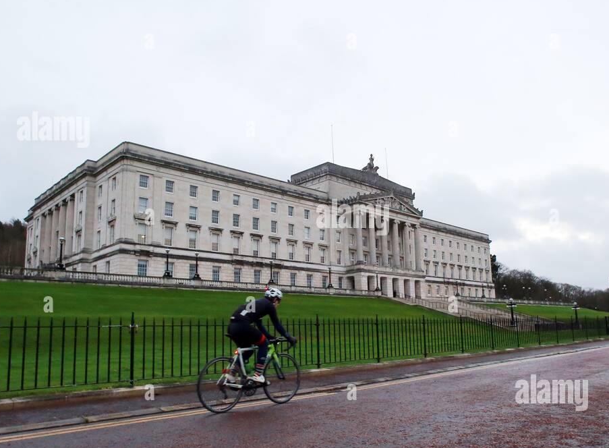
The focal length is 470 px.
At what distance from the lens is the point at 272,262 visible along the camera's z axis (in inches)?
2764

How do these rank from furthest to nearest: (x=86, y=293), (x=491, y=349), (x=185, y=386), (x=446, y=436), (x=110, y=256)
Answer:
(x=110, y=256) → (x=86, y=293) → (x=491, y=349) → (x=185, y=386) → (x=446, y=436)

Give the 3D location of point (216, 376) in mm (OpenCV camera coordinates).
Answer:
(-2040, 3581, 11127)

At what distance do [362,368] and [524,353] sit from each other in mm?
10997

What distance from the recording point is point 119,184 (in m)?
60.8

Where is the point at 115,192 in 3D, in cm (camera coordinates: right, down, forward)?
(-2312, -375, 6148)

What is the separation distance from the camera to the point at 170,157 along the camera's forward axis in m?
64.7

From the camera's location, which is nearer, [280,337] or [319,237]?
[280,337]

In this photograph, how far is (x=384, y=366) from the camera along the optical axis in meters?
15.7

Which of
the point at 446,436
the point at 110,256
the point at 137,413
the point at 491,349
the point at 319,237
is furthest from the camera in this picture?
the point at 319,237

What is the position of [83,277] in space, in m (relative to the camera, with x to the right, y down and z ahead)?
(-19.96, 4.98, 45.11)

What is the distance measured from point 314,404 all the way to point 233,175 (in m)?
63.4

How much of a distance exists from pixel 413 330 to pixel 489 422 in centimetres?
2388

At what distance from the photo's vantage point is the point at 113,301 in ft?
111

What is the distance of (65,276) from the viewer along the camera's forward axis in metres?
43.4

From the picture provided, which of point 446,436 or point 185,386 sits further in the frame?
point 185,386

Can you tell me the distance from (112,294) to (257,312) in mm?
32878

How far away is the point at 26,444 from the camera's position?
21.5 feet

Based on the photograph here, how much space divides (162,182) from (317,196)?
88.2 feet

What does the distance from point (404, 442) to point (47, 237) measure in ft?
284

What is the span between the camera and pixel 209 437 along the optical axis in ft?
20.6

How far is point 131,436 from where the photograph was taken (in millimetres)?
6613

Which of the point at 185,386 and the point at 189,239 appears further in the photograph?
the point at 189,239
